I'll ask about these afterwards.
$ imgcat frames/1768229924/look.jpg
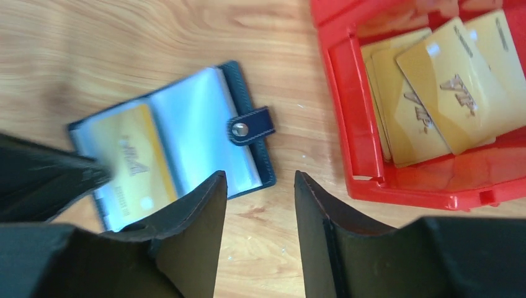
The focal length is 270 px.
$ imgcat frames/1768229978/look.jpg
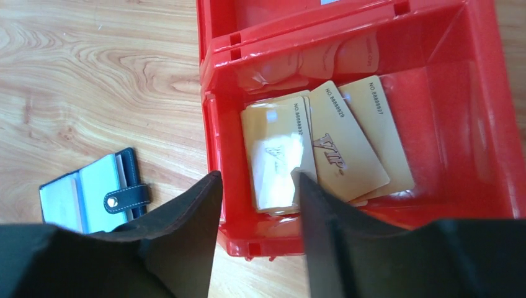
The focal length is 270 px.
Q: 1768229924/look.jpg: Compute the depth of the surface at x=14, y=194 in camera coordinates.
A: 15.7 cm.
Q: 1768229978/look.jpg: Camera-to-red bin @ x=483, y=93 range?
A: 11.4 cm.
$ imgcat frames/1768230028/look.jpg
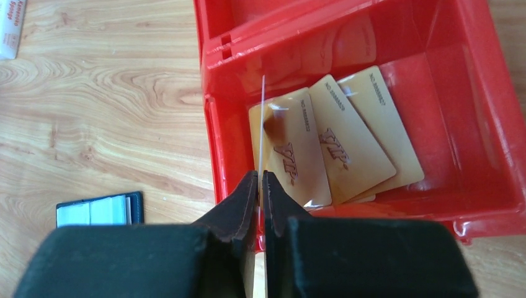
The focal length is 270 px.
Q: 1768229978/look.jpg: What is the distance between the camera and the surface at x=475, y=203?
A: 14.2 cm.
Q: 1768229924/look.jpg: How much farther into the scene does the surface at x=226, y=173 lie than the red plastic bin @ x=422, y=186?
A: 5.1 cm.
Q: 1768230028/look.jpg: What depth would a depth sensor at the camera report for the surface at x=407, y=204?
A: 15.7 cm.
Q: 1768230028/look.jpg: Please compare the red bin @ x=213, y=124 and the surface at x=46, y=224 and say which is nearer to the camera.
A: The red bin @ x=213, y=124.
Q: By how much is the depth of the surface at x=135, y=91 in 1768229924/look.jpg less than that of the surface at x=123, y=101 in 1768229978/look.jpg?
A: 7.2 cm.
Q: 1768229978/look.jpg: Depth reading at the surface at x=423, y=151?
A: 18.2 cm.
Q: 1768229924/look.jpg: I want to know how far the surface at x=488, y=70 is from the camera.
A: 19.2 cm.
